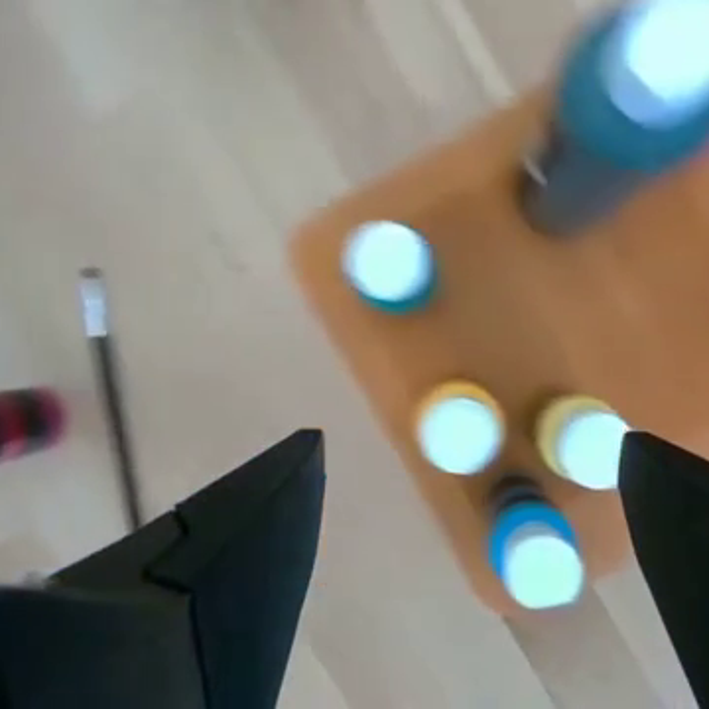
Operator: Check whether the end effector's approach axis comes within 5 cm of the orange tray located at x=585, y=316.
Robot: No.
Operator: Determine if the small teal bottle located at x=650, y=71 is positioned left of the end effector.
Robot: No.
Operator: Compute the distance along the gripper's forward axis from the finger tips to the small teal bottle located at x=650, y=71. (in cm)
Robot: 7.5 cm.
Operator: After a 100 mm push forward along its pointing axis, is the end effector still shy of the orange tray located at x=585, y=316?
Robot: Yes.
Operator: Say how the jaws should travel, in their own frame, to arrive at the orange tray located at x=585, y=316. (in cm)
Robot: Right: 7.2 cm; down: 4.1 cm; forward: 20.9 cm.
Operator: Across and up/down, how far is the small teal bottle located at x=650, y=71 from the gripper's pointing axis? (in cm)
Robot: Right: 4.7 cm; up: 6.5 cm.
